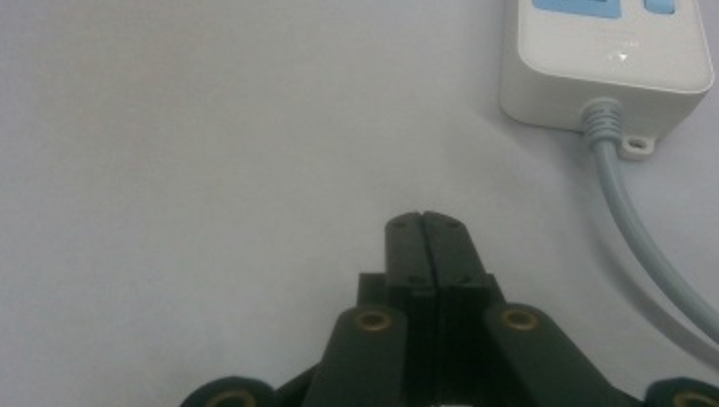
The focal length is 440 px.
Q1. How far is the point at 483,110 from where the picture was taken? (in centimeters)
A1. Roughly 18.0 centimeters from the viewpoint.

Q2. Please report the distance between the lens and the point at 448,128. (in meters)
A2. Looks like 0.176 meters.

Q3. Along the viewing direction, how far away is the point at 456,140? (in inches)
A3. The point at 456,140 sits about 6.8 inches away.

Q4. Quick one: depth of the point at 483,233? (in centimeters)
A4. Somewhere near 15.3 centimeters.

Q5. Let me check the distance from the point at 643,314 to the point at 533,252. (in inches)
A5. Around 1.6 inches.

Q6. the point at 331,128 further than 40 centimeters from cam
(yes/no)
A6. no

